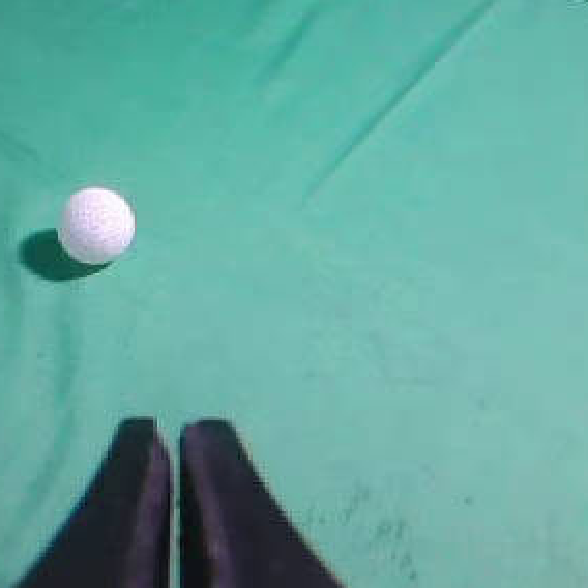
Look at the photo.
- Would the ball at <98, 216> have to shift to the right or to the left to be centred horizontally in the shot?
= right
- Hey, can you tell me if the ball at <98, 216> is wider than 7 cm?
= nope
